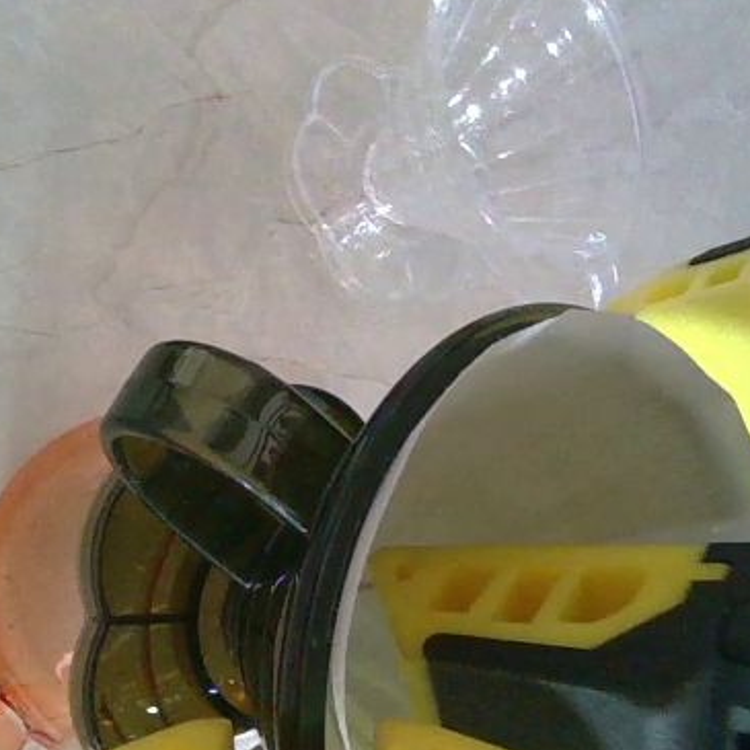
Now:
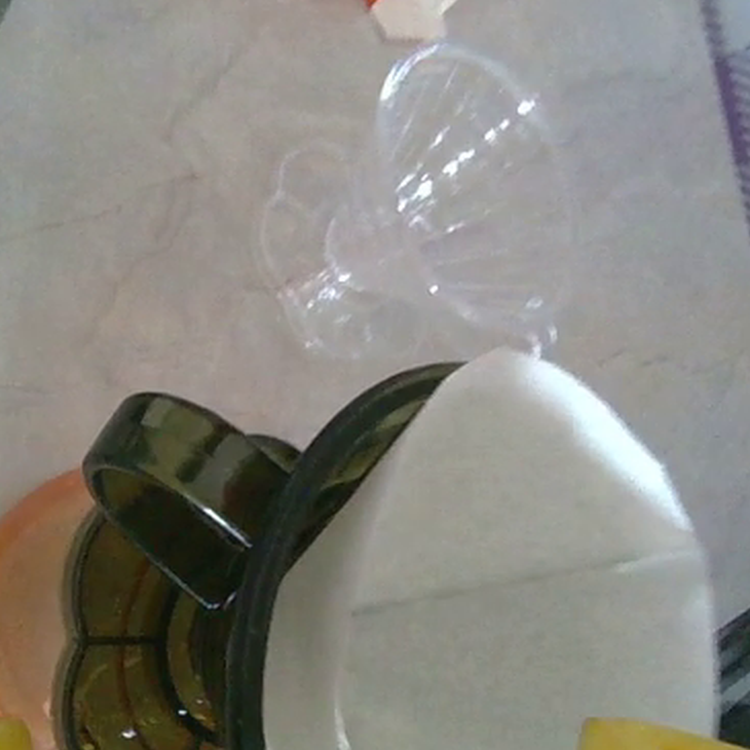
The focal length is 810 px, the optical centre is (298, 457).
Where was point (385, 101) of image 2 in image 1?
[437, 6]
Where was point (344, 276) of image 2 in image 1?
[384, 208]
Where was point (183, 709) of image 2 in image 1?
[214, 689]
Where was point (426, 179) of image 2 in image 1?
[476, 99]
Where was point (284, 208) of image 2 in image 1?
[319, 132]
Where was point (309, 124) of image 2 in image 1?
[346, 37]
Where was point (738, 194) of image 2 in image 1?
out of view
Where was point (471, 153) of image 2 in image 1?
[529, 68]
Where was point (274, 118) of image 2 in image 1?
[308, 29]
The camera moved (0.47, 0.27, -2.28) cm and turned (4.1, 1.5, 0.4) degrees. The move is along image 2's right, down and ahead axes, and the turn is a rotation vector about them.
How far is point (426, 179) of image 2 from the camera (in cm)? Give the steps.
Match in image 1: (476, 99)
Lens distortion: small
With the camera's turn undone = (476, 99) rotated by (-4.1, -1.5, -0.4) degrees = (447, 167)
Disparity in x = 447 - 426 = 21 px
Pixels from centre = 447 - 298 = 149 px
Depth = (focal length * move right - pixels from centre * move ahead) / disparity = (810 * 0.47 - 149 * (-2.28)) / 21 = (380.7 - (-339.72)) / 21 = 720.42 / 21 = 34.3 cm
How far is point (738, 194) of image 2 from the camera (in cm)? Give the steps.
Match in image 1: out of view, so can't triangulate
Estimated depth: about 59.6 cm
